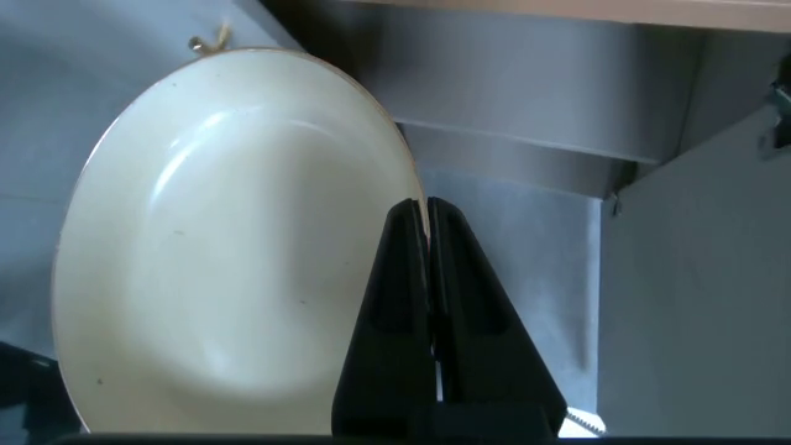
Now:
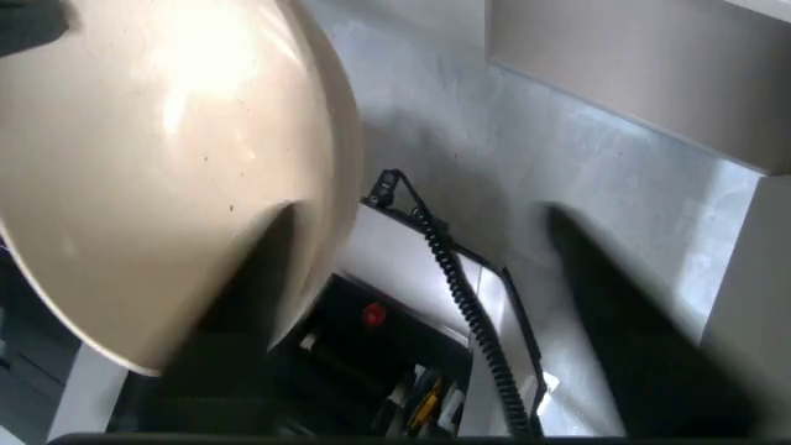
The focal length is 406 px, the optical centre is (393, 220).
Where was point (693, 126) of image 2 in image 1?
[541, 180]
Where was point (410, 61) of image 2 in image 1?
hidden
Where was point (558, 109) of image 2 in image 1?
[468, 183]
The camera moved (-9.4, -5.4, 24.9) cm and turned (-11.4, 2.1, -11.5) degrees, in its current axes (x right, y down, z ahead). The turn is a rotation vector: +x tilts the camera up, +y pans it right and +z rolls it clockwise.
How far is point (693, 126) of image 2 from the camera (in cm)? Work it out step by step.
Same point in image 1: (541, 180)
Lens distortion: small
Without the rotation = (541, 180) rotated by (11.4, -2.1, 11.5) degrees = (542, 127)
Shift in x = 542 − 693 = -151 px
Pixels from centre = 542 − 393 = 149 px
Depth = (focal length × move right − pixels from centre × move ahead) / shift = (406 × (-9.4) − 149 × 24.9) / (-151) = (-3816.4 − 3710.1) / (-151) = -7526.5 / (-151) = 49.8 cm
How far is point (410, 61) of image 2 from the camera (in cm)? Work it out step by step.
Same point in image 1: hidden, so can't triangulate
Depth ≈ 69.6 cm
